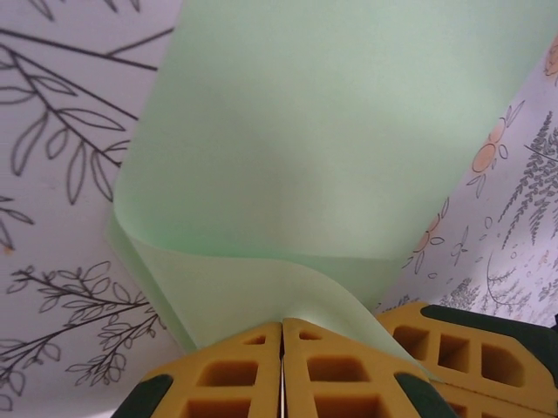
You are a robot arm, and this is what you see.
Q1. camera to point x=257, y=376 longer than camera to point x=513, y=24? (Y/N)
A1. N

Q2. How far is point x=323, y=93 from me, looking through this camera? Give it in mm. Answer in a sentence.
A2. The depth is 72 mm.

Q3. How far from point x=493, y=193 is point x=395, y=149? Give it in mm. Tell me briefly.
A3. Best guess: 73 mm.

Q4. Estimate the distance between the camera and point x=395, y=149. Give it in mm. Answer in a sentence.
A4. It's about 93 mm away.

